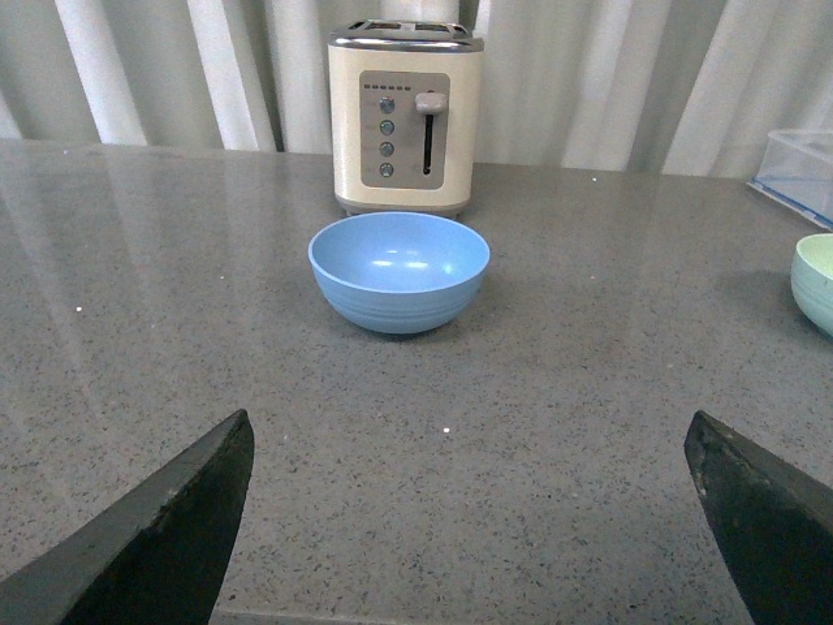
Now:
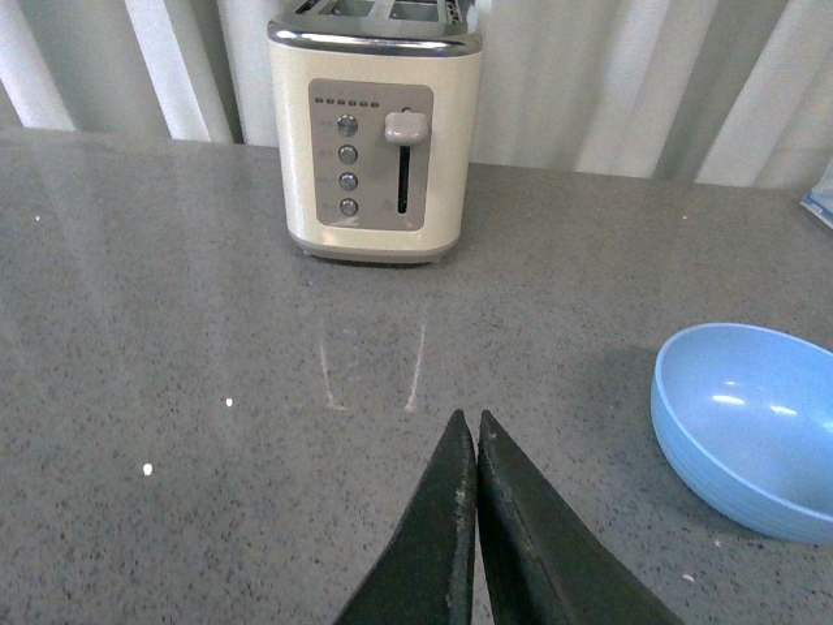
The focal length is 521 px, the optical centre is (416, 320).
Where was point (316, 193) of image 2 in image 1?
[362, 159]
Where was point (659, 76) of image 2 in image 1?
[623, 81]
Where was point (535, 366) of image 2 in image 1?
[532, 278]
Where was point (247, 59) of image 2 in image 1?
[295, 78]
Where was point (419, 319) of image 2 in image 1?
hidden
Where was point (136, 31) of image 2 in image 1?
[206, 60]
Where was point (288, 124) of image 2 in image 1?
[343, 106]
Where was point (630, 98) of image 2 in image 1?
[602, 99]
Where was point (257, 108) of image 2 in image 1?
[300, 118]
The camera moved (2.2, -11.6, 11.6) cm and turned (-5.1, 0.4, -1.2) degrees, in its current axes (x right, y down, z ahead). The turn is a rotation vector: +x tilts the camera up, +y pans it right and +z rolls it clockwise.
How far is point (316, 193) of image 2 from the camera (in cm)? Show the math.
Same point in image 1: (362, 159)
Lens distortion: small
Without the rotation = (362, 159) rotated by (5.1, -0.4, 1.2) degrees = (360, 105)
Disparity in y = 105 - 193 = -88 px
Pixels from centre = 105 - 320 = -215 px
Depth = (focal length × move down - pixels from centre × move ahead) / disparity = (521 × (-11.6) - (-215) × 11.6) / (-88) = (-6043.6 - (-2494)) / (-88) = -3549.6 / (-88) = 40.3 cm
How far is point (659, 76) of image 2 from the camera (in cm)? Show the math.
Same point in image 1: (623, 81)
Lens distortion: small
Without the rotation = (623, 81) rotated by (5.1, -0.4, 1.2) degrees = (634, 28)
Disparity in y = 28 - 76 = -48 px
Pixels from centre = 28 - 320 = -292 px
Depth = (focal length × move down - pixels from centre × move ahead) / disparity = (521 × (-11.6) - (-292) × 11.6) / (-48) = (-6043.6 - (-3387.2)) / (-48) = -2656.4 / (-48) = 55.3 cm
